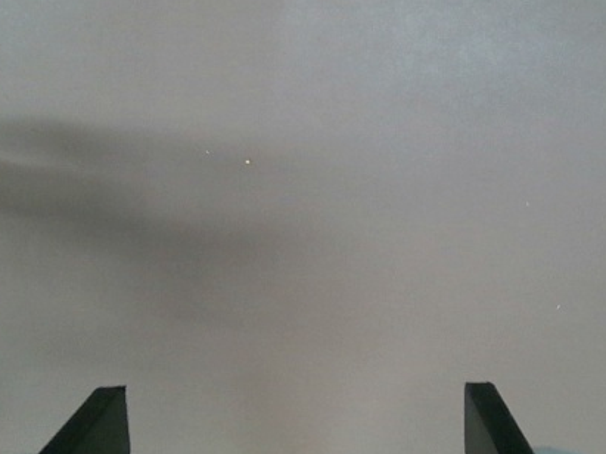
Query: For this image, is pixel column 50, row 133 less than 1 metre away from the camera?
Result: yes
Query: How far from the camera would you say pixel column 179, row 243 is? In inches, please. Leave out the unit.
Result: 26.0
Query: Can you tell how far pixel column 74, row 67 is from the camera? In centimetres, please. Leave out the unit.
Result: 61.5
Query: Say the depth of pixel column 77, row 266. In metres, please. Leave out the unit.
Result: 0.675
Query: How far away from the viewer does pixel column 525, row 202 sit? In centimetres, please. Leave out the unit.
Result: 62.1
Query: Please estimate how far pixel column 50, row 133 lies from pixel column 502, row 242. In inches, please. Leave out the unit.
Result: 20.3
